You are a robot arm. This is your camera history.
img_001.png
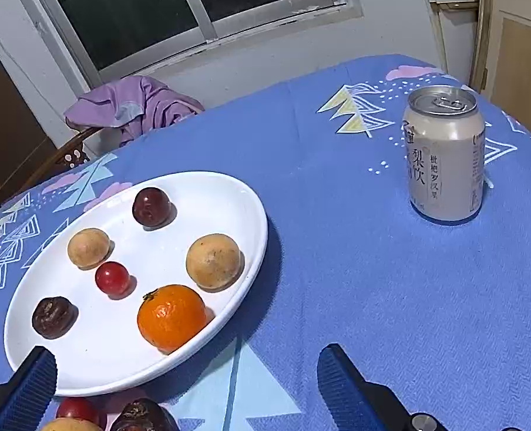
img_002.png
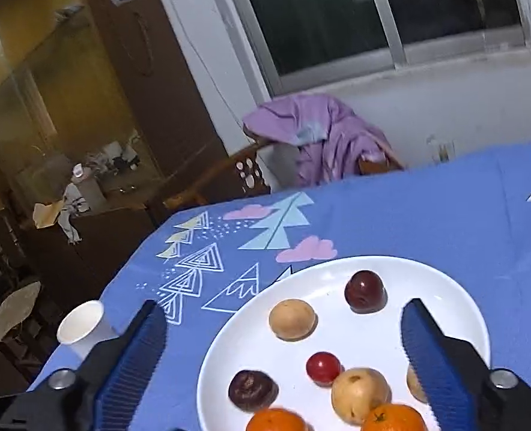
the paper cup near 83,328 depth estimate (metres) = 0.40
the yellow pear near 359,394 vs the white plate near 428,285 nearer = yellow pear
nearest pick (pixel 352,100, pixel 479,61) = pixel 479,61
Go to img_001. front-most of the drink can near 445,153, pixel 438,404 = pixel 438,404
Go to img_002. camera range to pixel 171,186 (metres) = 1.27
